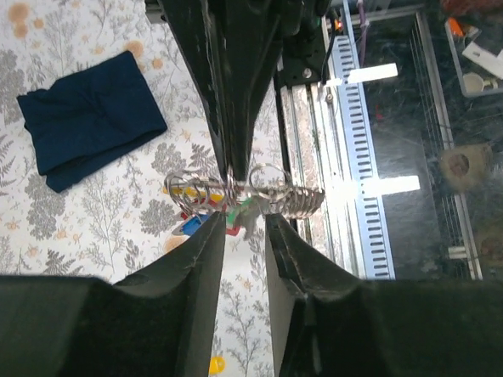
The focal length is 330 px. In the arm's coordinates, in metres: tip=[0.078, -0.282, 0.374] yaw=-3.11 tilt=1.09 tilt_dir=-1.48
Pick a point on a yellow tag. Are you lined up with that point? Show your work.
Yellow tag: pixel (217, 364)
Where the gripper would land if it went straight down: (274, 240)
Offset right in the picture ≈ -0.086 m
Offset up in the picture ≈ -0.179 m
Picture right, in the arm's axes = (cos(yaw), sin(yaw)) = (cos(-3.11), sin(-3.11)) = (-1.000, -0.032)
Picture up, in the arm's axes = (-sin(yaw), cos(yaw)) = (0.032, -1.000)
Move = offset right × picture right + offset up × picture up = -0.086 × (-1.000, -0.032) + (-0.179) × (0.032, -1.000) = (0.080, 0.182) m
New position = tip + move = (0.078, -0.282) + (0.080, 0.182) = (0.158, -0.100) m
Distance to move = √(0.080² + 0.182²) = 0.199 m
Lined up (within 0.02 m)? 0.199 ≥ 0.02, so no
